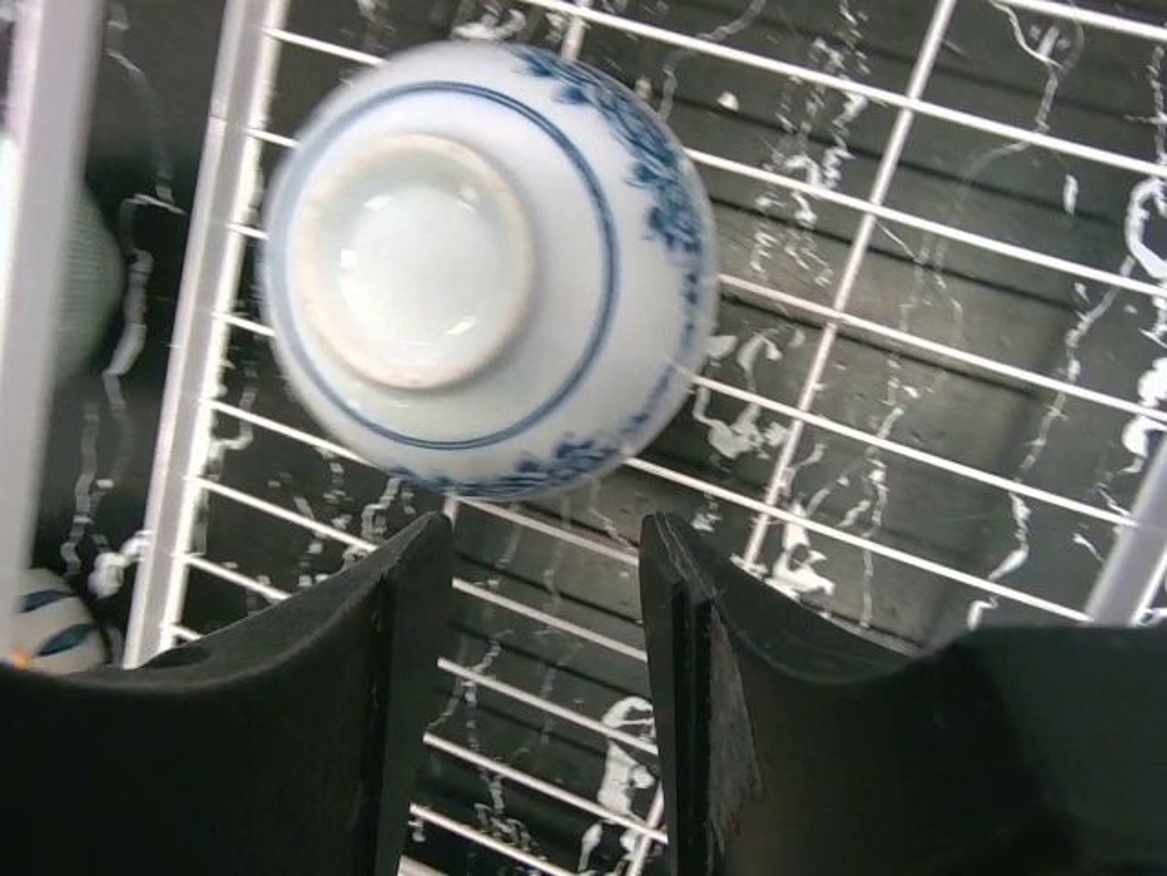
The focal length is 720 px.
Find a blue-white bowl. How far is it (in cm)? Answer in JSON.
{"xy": [487, 263], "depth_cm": 13.6}
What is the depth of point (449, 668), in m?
0.27
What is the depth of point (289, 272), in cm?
15.0
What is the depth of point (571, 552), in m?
0.25
